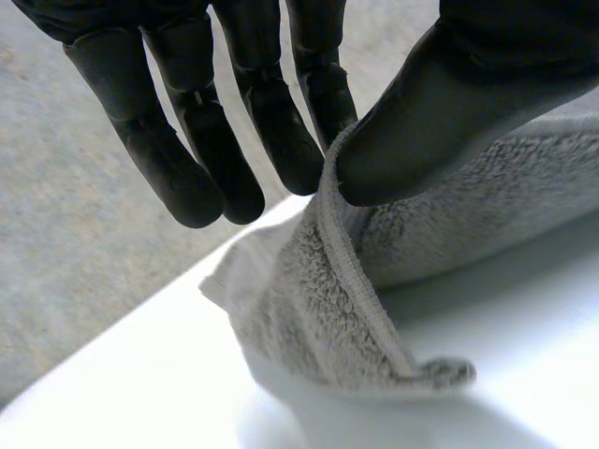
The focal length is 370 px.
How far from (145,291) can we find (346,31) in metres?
0.629

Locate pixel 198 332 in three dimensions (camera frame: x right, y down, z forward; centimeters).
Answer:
(-10.1, 10.4, 36.4)

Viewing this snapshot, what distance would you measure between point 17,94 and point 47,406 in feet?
1.416

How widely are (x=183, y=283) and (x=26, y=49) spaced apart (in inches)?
16.17

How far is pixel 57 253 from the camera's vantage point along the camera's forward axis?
0.559 metres

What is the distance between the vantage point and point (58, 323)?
1.855 feet

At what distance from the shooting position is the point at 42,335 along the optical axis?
55.8cm

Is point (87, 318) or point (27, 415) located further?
point (87, 318)

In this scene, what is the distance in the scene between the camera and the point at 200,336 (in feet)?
1.161

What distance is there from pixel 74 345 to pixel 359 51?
0.751m

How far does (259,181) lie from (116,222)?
253 mm

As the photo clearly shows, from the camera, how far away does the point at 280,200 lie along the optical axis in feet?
2.295

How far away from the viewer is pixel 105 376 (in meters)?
0.409

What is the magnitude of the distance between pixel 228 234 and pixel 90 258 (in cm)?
22.4

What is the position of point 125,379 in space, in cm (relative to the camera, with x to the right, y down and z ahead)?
(-17.6, 15.3, 36.7)

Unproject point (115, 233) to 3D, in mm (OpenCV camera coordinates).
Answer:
(-298, 9, 590)

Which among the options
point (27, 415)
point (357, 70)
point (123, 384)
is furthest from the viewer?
point (357, 70)

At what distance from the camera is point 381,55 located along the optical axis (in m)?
0.776

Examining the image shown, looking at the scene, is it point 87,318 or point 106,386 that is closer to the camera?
point 106,386

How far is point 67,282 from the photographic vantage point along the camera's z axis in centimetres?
56.7

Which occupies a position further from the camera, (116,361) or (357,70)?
(357,70)

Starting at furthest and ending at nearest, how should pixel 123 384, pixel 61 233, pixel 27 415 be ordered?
pixel 61 233
pixel 27 415
pixel 123 384

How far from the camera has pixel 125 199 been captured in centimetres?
59.3
